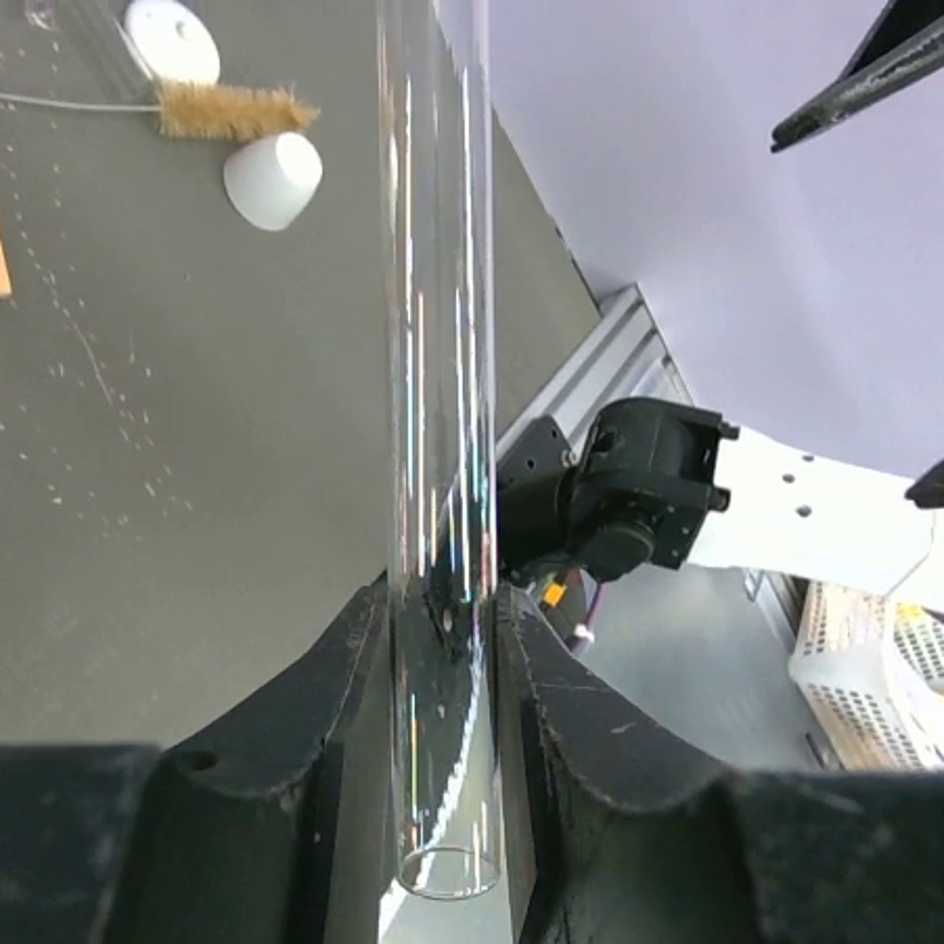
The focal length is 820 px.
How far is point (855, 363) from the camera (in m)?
0.682
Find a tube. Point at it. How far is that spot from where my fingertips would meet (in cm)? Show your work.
Where the fingertips would meet: at (444, 609), depth ≈ 14.9 cm
Tube: at (432, 40), depth ≈ 12.1 cm
Forward = object depth - fingertip depth = 12.1 - 14.9 = -2.8 cm
Right of the fingertips ≈ -0.2 cm
Down from the fingertips ≈ -8.8 cm
Total distance = √(forward² + right² + down²) = √((-2.8)² + (-0.2)² + (-8.8)²) = 9.2 cm
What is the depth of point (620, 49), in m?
0.617
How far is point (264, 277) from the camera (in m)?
0.434
